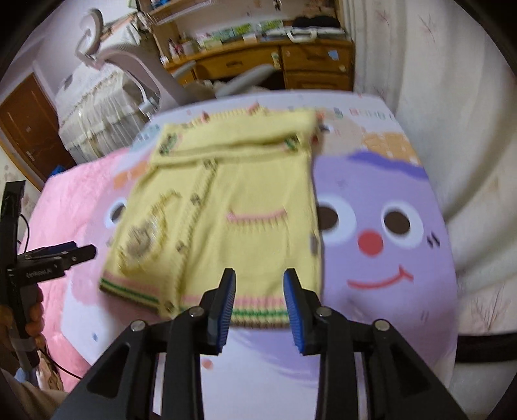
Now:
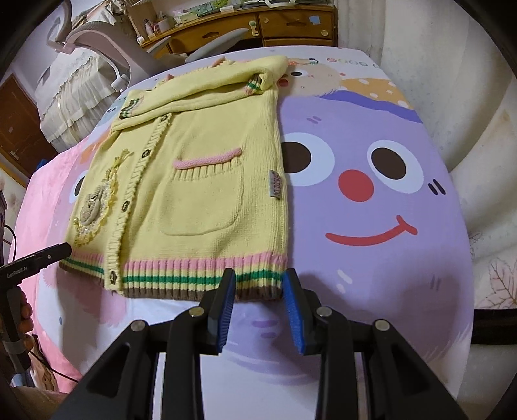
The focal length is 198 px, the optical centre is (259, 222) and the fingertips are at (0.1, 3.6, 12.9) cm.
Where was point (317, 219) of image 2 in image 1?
[341, 270]
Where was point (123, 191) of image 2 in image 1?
[175, 232]
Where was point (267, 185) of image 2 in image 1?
[307, 244]
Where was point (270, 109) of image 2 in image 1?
[306, 170]
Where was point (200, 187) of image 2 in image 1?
[251, 240]
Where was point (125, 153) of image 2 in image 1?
[171, 194]
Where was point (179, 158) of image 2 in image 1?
[230, 211]
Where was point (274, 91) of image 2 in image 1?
[308, 150]
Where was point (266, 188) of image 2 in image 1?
[307, 247]
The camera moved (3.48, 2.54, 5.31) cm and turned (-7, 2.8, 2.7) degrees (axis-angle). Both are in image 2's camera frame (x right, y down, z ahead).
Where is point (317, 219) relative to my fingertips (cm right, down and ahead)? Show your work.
Match in image 1: (341, 270)
Lens distortion: too large to triangulate
Depth by eye ≈ 15.1 cm
Right of the camera ≈ 4.6 cm
Down from the camera ≈ -0.2 cm
Offset = (right, down, depth) - fingertips = (4.6, -0.2, 15.1) - (0.1, 3.6, 12.9) = (4.5, -3.8, 2.2) cm
Between the fingers? no
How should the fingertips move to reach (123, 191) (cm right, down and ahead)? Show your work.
Match in image 1: (175, 232)
Lens distortion: too large to triangulate
Depth by eye ≈ 19.0 cm
Right of the camera ≈ -15.9 cm
Down from the camera ≈ -3.6 cm
Offset = (right, down, depth) - fingertips = (-15.9, -3.6, 19.0) - (0.1, 3.6, 12.9) = (-16.0, -7.2, 6.1) cm
Between the fingers? no
